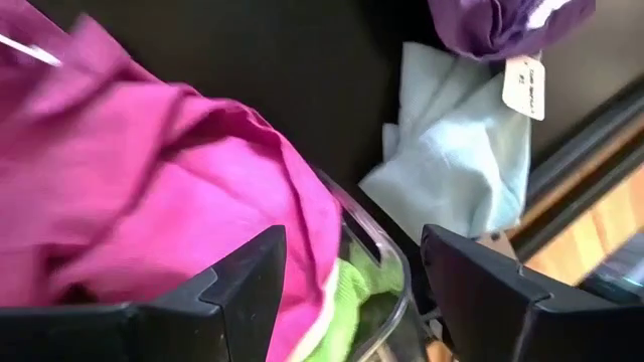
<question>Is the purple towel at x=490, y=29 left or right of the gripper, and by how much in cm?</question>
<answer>9.4 right</answer>
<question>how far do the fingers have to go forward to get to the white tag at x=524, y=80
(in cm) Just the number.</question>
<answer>13.7</answer>
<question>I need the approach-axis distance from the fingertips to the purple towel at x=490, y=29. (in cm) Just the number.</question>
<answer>13.3</answer>
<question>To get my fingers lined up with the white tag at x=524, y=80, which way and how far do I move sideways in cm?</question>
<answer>12.5 right</answer>
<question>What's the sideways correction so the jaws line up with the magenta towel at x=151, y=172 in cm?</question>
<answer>10.3 left</answer>
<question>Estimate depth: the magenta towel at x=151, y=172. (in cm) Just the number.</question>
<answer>17.0</answer>
